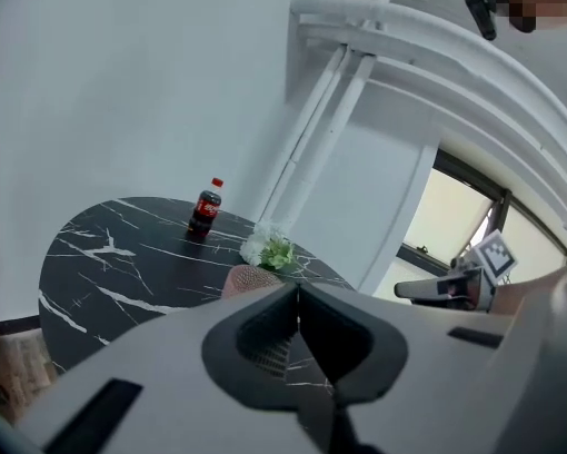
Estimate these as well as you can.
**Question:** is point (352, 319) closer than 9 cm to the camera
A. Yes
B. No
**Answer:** A.

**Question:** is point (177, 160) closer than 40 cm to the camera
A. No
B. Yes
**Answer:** A.

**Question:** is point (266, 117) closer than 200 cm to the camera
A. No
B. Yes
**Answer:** B.

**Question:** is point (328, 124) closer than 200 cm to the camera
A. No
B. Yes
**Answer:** B.

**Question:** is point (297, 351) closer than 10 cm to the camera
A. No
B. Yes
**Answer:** A.

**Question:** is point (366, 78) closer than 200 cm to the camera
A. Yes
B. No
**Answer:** A.

